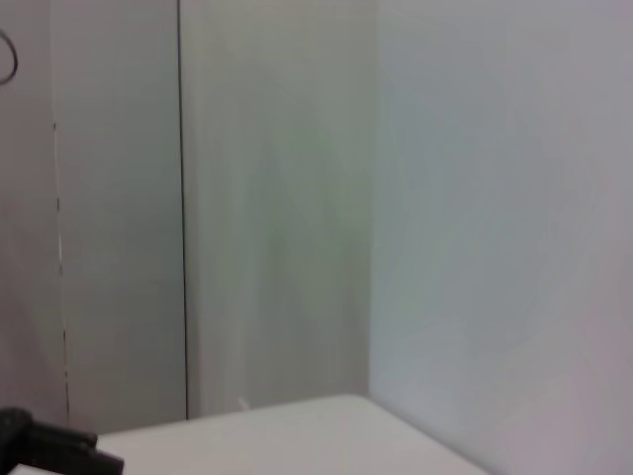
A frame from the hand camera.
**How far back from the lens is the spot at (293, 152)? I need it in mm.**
approx. 881 mm

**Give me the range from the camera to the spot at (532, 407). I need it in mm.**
approx. 549 mm

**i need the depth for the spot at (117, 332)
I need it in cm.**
approx. 121.7 cm

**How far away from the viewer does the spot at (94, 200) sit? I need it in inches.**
approx. 45.1 in

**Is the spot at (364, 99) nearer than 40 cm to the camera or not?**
no

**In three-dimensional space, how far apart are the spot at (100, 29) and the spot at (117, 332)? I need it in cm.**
approx. 58.2 cm

